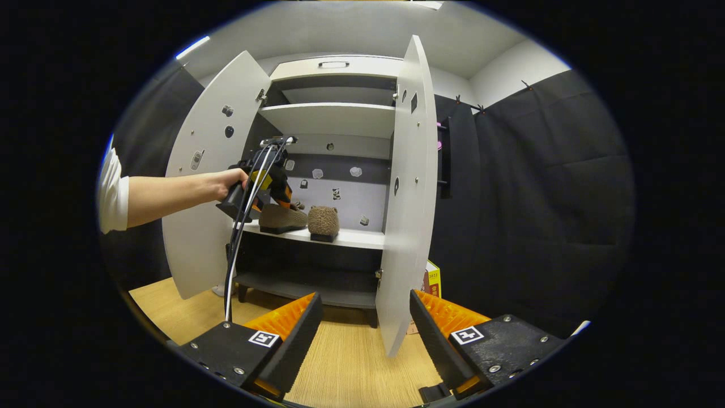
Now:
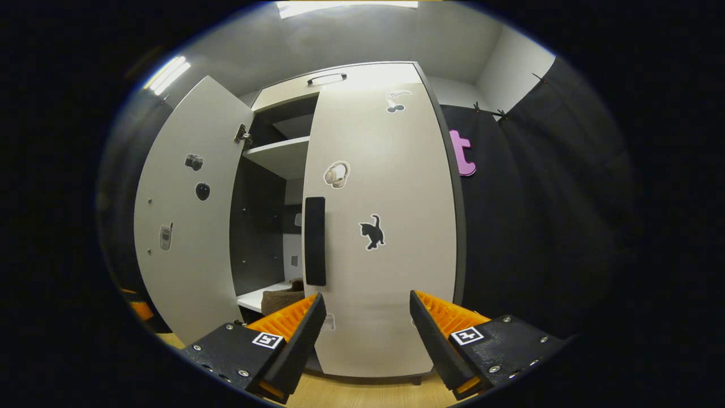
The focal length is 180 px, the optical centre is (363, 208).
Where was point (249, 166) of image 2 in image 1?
[260, 120]
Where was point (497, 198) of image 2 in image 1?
[456, 176]
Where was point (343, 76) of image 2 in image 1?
[347, 64]
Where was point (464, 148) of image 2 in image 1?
[438, 130]
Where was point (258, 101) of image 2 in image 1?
[275, 72]
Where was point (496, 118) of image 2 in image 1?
[473, 111]
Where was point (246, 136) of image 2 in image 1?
[263, 97]
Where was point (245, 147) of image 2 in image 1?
[261, 105]
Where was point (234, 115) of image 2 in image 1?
[258, 80]
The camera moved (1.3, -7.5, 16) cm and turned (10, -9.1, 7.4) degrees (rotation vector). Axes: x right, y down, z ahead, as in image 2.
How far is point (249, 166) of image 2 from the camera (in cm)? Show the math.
In image 1: (260, 120)
Lens distortion: too large to triangulate
Estimated depth ≈ 42.5 cm
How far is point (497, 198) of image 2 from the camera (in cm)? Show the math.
In image 1: (456, 176)
Lens distortion: too large to triangulate
Estimated depth ≈ 67.7 cm
